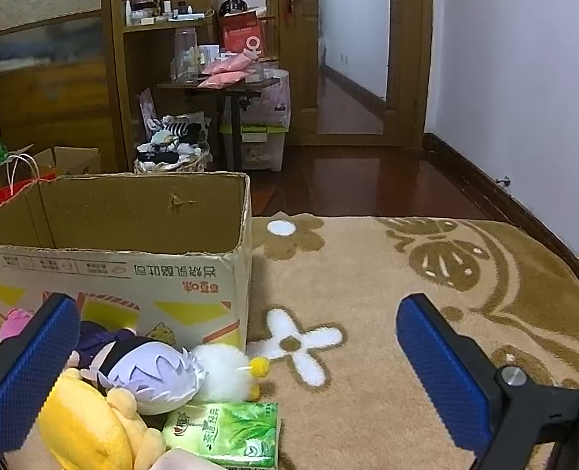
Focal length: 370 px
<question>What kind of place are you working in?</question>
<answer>You are in a room in a home, facing a tan blanket with a flower pattern.</answer>
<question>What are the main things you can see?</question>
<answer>Cardboard box, plush toys, green packet, blanket, shelves, door</answer>
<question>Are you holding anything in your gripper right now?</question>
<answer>No, nothing is held</answer>
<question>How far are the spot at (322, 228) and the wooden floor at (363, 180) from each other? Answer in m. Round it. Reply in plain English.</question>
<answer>I get 1.32 meters.</answer>
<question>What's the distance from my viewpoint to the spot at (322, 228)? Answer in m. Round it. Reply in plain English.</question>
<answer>I'd say 0.47 meters.</answer>
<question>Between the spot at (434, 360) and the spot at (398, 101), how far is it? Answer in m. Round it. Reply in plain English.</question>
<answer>They're about 2.10 meters apart.</answer>
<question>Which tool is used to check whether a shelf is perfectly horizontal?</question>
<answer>A spirit level</answer>
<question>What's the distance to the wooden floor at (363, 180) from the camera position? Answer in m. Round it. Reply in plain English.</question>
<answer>Close to 1.73 meters.</answer>
